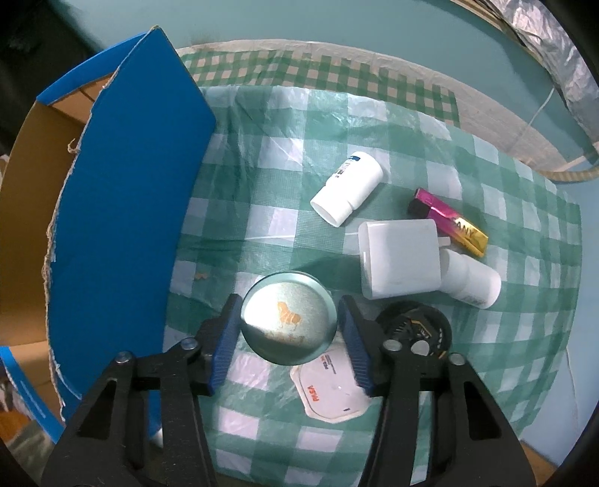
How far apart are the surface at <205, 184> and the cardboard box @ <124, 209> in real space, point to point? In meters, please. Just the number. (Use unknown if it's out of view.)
0.082

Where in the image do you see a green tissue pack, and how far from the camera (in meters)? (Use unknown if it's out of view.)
unknown

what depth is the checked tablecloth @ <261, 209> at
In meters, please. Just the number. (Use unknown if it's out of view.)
0.168

